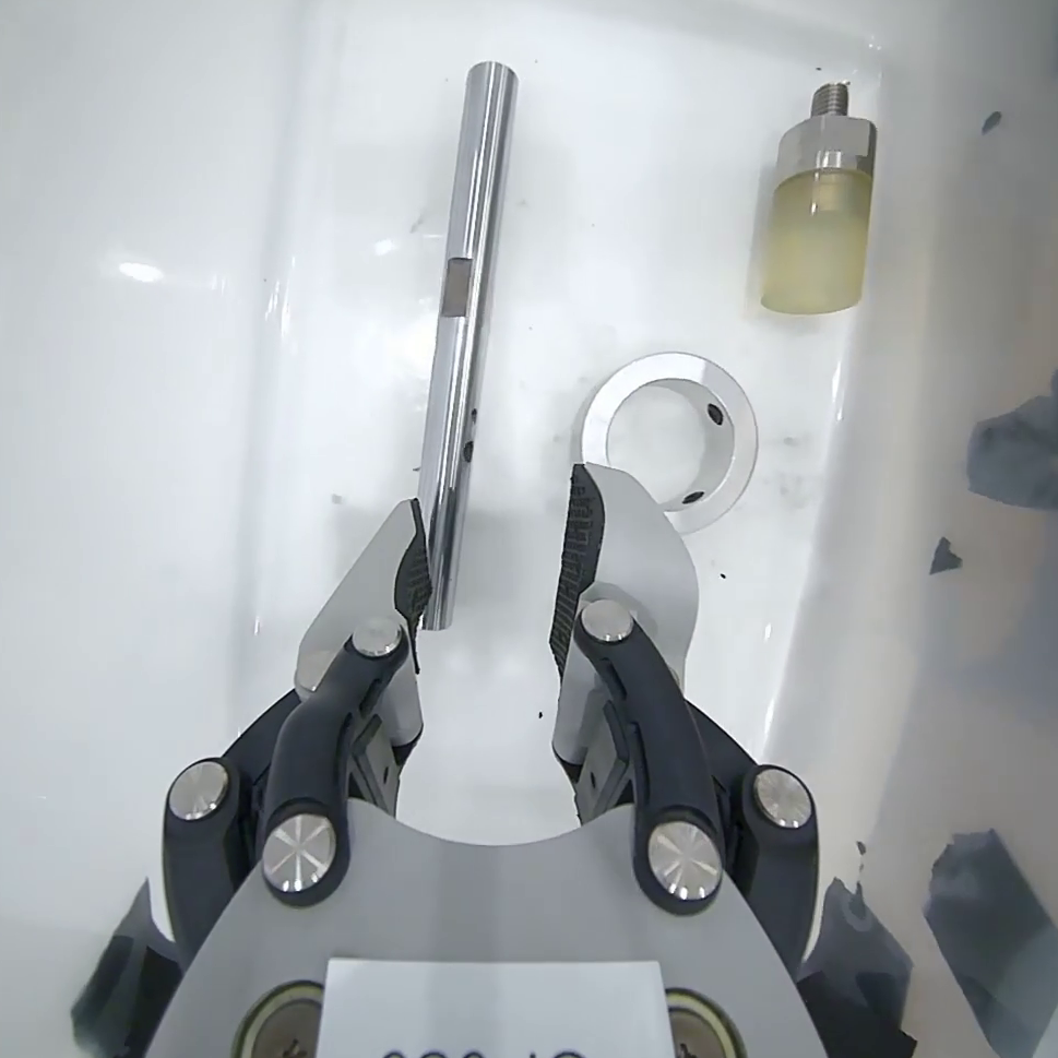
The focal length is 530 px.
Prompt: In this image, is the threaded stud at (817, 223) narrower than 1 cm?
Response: No

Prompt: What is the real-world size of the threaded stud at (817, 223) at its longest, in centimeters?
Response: 6.1 cm

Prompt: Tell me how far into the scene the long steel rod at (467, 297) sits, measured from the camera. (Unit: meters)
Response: 0.143 m

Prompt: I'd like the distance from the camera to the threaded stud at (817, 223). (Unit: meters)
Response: 0.136 m

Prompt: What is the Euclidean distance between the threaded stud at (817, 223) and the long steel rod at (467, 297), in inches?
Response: 3.8 in

